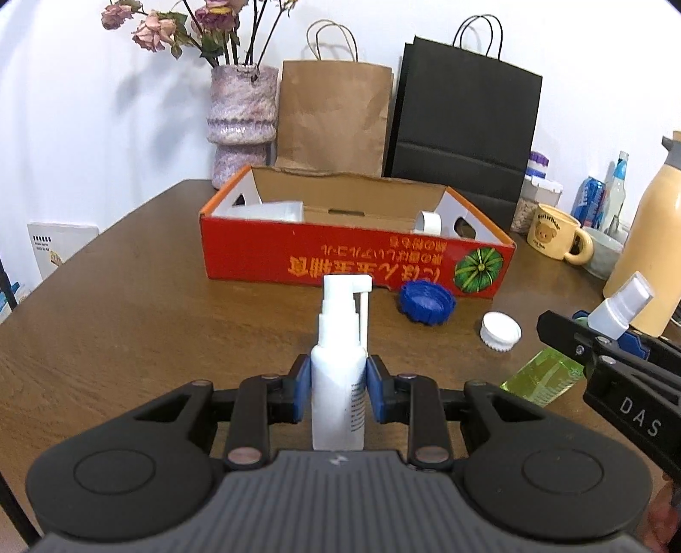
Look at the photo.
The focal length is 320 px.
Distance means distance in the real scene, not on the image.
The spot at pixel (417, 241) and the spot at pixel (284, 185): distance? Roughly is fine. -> 11 inches
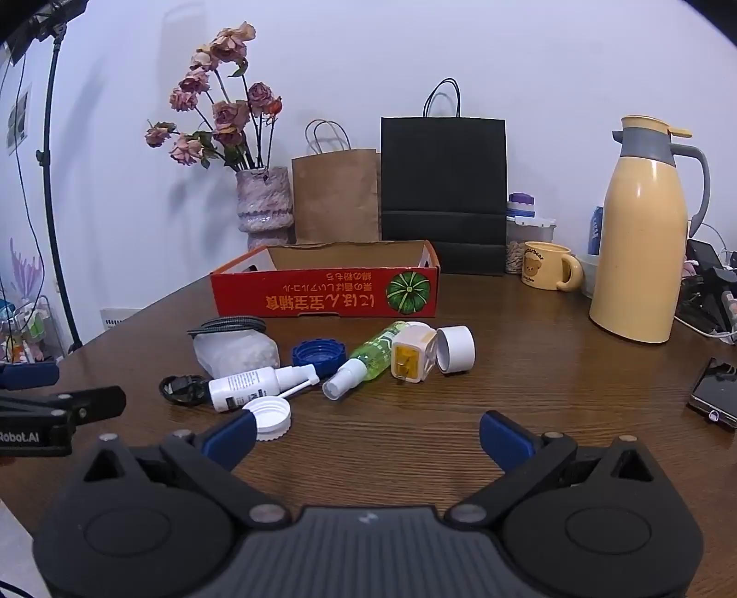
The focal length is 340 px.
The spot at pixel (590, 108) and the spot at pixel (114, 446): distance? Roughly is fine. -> 38 inches
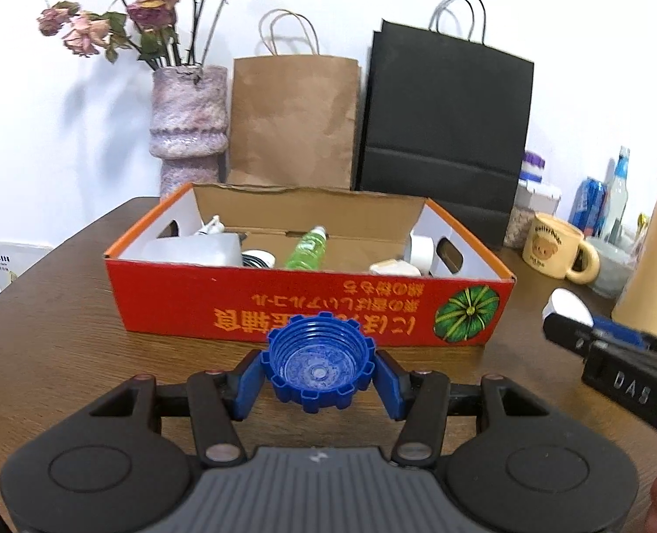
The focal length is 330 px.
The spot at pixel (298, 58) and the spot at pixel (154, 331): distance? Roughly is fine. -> 18 inches
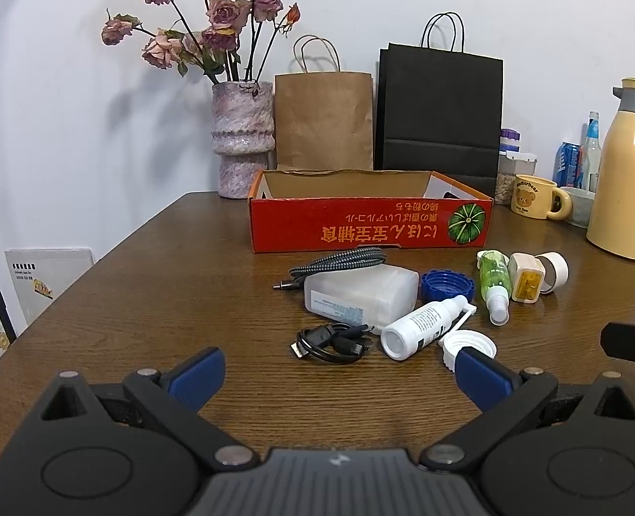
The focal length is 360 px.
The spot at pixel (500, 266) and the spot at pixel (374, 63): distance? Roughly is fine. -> 23 inches
